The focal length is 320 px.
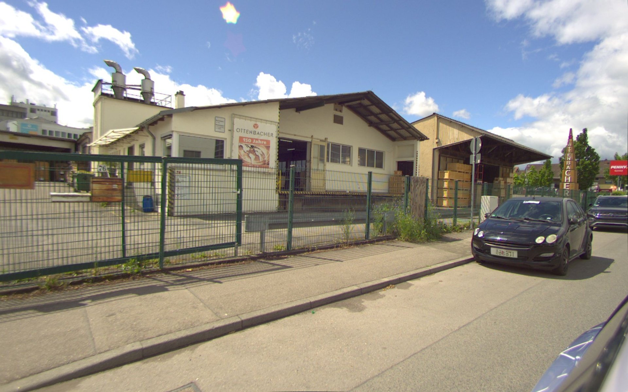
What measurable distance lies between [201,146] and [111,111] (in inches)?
369

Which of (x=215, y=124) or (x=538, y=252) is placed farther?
(x=215, y=124)

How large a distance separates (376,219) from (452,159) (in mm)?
22163

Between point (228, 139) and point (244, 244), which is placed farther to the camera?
point (228, 139)

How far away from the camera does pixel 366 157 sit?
22.5m

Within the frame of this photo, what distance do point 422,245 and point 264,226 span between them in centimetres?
414

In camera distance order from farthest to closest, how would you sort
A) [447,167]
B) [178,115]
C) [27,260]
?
[447,167] → [178,115] → [27,260]

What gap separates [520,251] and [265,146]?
1068 centimetres

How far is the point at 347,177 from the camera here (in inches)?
832

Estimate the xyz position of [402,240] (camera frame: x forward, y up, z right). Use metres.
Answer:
(8.67, -1.23, 2.48)

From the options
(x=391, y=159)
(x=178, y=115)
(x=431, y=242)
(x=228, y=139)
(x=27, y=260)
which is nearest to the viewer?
(x=27, y=260)

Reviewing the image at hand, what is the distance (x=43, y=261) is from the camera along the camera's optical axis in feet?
17.5

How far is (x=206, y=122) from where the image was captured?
42.3 feet

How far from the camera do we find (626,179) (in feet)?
163

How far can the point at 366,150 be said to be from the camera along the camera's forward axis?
26.3 m

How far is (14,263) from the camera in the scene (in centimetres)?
509

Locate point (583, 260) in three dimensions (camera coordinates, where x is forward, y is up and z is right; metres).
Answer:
(7.38, -1.50, 6.22)

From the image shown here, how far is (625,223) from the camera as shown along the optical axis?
13.6m

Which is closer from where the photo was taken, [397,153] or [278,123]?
[278,123]

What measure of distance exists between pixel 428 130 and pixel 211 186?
20061 mm

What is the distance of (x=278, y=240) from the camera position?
7.69 meters

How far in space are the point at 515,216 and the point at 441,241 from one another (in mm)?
2370

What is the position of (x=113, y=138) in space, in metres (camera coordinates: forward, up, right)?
(17.80, 2.82, -10.77)
